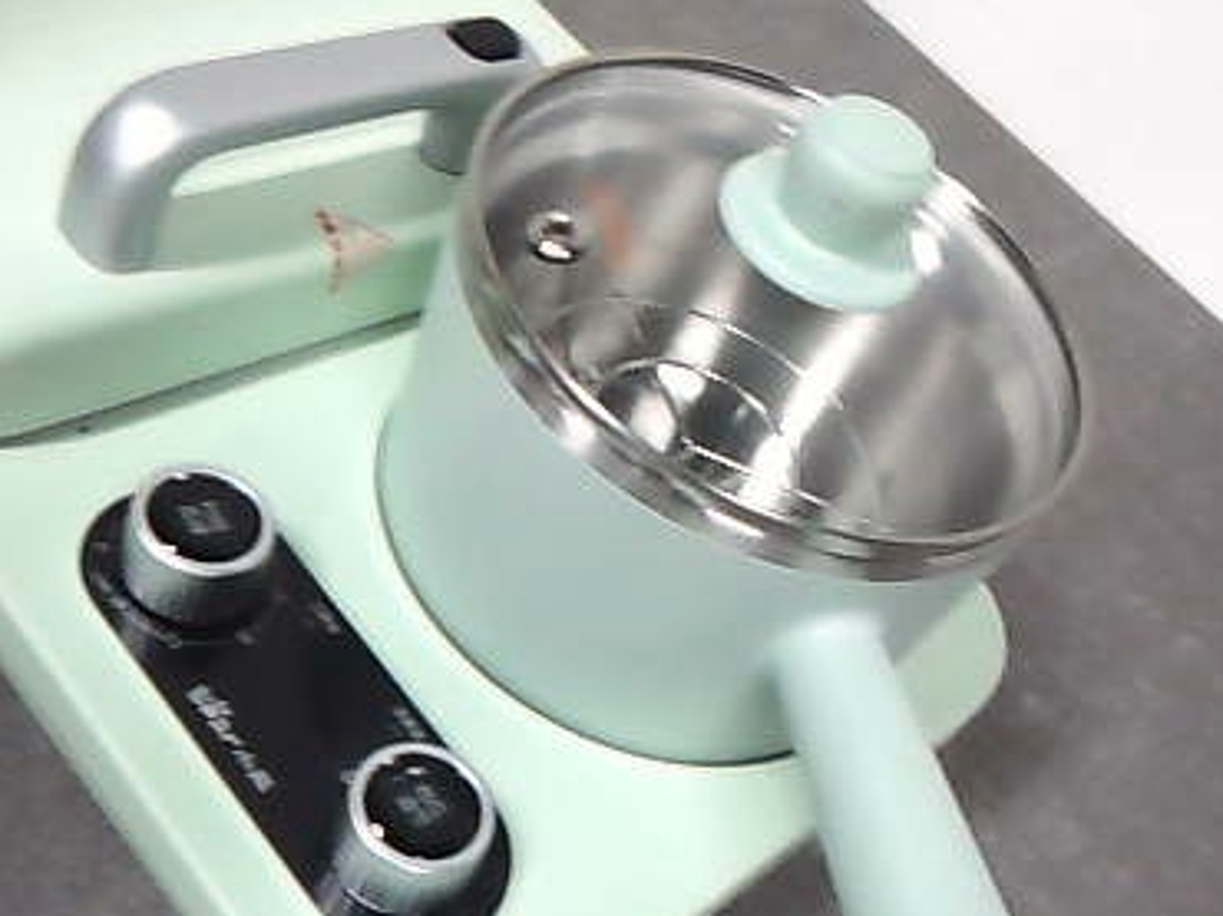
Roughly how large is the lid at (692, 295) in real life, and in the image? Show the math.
Real span: about 15.7 cm
Edge pixels: (460, 236), (1078, 394)
Apparent span = sqrt((1078 - 460)^2 + (394 - 236)^2) = 638 px
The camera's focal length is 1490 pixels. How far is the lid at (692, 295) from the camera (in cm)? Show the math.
Distance = focal length * real span / apparent span = 1490 * 15.7 / 638 = 36.7 cm
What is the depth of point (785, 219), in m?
0.329
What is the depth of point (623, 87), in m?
0.364
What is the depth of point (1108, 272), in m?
0.699
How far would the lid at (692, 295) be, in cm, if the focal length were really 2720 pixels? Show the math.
Distance = focal length * real span / apparent span = 2720 * 15.7 / 638 = 66.9 cm
